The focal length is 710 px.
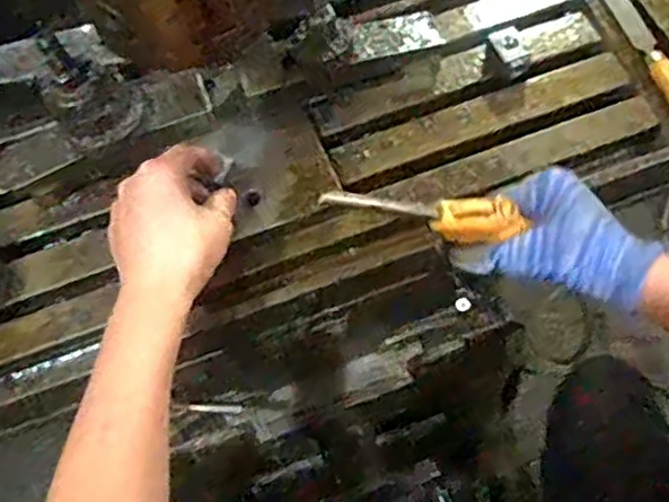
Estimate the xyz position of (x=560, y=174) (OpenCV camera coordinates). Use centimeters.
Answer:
(14.5, -4.9, 45.0)

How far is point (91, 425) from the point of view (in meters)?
0.34

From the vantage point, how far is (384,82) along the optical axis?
589 millimetres

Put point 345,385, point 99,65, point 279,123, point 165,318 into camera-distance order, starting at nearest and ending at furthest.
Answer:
point 165,318
point 99,65
point 279,123
point 345,385

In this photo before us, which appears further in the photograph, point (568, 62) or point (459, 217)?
point (568, 62)

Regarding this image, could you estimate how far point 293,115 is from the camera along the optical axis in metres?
0.57

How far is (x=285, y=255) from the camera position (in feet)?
1.74

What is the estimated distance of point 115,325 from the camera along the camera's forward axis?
392 mm

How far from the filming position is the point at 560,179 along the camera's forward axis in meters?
0.44

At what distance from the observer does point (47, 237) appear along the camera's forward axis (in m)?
0.53

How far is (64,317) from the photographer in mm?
518

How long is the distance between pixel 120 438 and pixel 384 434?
0.35m

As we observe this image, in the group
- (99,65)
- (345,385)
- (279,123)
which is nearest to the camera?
(99,65)

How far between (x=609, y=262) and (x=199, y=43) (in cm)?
33.6

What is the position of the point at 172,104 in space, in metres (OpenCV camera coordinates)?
(-0.123, -0.111, 0.545)

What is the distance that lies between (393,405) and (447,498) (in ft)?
0.33

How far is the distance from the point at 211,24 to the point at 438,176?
0.20m

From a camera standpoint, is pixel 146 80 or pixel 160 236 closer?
pixel 160 236

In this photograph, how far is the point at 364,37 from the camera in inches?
21.76

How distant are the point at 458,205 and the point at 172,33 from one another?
0.877 ft

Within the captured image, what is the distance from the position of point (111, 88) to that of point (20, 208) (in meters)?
0.12

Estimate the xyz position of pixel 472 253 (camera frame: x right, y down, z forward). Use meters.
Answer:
(0.087, 0.001, 0.444)

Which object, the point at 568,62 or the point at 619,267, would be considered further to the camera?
the point at 568,62
